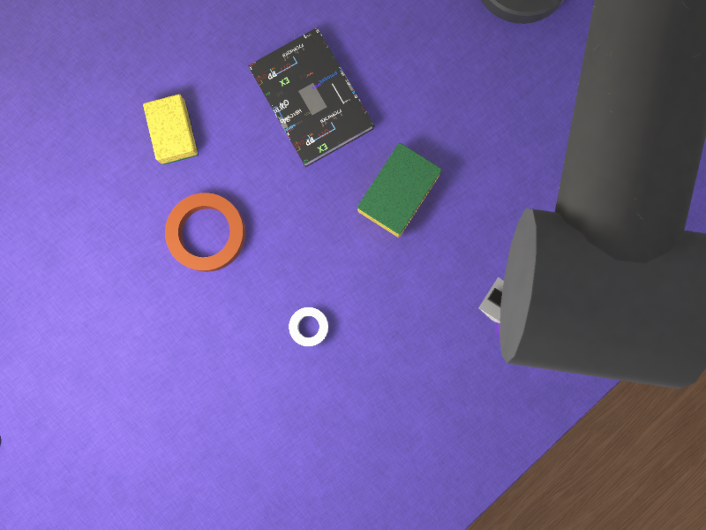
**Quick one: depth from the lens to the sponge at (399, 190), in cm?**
Close to 105 centimetres.

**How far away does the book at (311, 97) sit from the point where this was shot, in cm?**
109 centimetres from the camera.

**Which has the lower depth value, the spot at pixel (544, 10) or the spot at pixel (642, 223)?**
Pretty sure it's the spot at pixel (642, 223).

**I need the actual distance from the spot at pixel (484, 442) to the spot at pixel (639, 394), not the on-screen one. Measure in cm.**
Around 79 centimetres.

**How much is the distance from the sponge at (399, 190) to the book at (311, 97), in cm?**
Looks like 19 centimetres.

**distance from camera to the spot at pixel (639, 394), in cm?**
I'd say 168 centimetres.

